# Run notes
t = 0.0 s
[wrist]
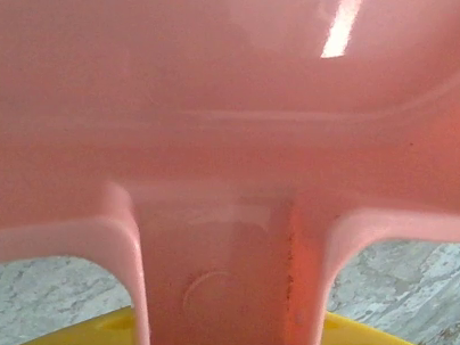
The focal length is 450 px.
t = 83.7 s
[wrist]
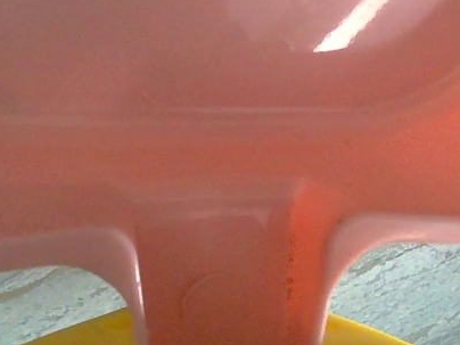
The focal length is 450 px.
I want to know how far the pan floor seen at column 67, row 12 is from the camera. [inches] 2.9 inches
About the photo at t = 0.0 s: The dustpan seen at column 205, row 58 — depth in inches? 3.4 inches
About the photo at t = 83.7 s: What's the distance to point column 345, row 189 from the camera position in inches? 2.6 inches
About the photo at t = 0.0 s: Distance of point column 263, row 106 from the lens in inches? 3.7 inches
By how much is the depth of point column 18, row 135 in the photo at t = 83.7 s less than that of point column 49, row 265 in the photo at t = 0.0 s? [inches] 1.5 inches
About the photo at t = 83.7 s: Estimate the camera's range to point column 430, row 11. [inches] 3.3 inches
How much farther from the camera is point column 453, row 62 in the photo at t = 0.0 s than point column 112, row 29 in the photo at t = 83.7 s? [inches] 1.0 inches
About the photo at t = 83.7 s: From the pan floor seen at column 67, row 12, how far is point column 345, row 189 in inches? 2.1 inches
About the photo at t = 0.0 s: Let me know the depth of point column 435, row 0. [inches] 3.6 inches
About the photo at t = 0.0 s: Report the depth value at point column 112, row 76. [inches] 3.3 inches
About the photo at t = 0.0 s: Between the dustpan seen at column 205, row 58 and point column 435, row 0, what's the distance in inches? 1.9 inches
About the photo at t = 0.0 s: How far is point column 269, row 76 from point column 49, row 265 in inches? 2.8 inches
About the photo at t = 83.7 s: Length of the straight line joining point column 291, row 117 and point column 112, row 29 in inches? 1.4 inches
